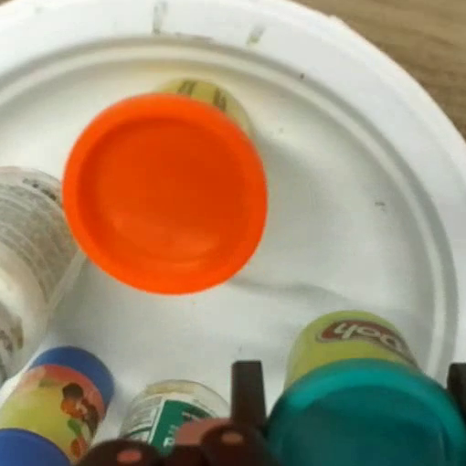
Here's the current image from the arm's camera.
the orange-lidded tub span across: 5 cm.
nearer of the orange-lidded tub and the green-labelled white bottle: The orange-lidded tub.
Euclidean the teal lid @ (366, 458)–the plate @ (344, 217): 9 cm.
